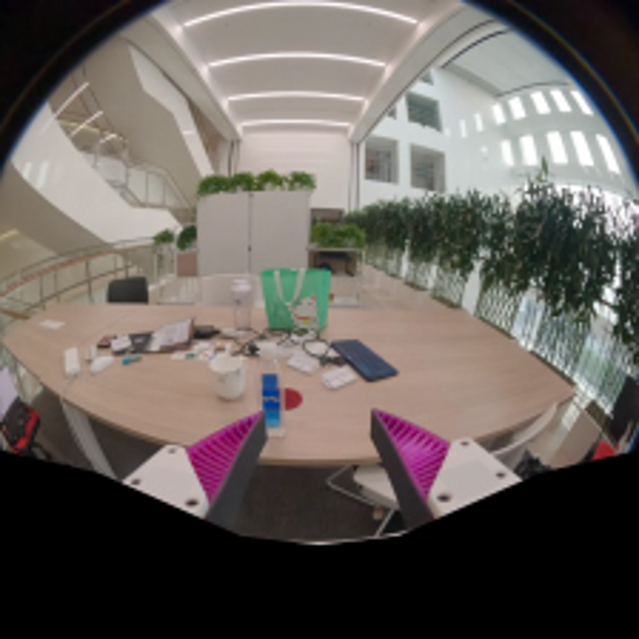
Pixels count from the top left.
Between the spot at (318,129) and the spot at (124,338), the nearer to the camera turns out to be the spot at (124,338).
Between the spot at (343,397) and the spot at (238,332), the nearer to the camera turns out to be the spot at (343,397).
Between the spot at (183,263) and the spot at (300,155), the nearer to the camera turns out to be the spot at (183,263).
In this image, the depth of the spot at (135,232) is roughly 3.90 m.
The distance separating the spot at (343,397) and the spot at (124,338) is roughly 0.95 m.
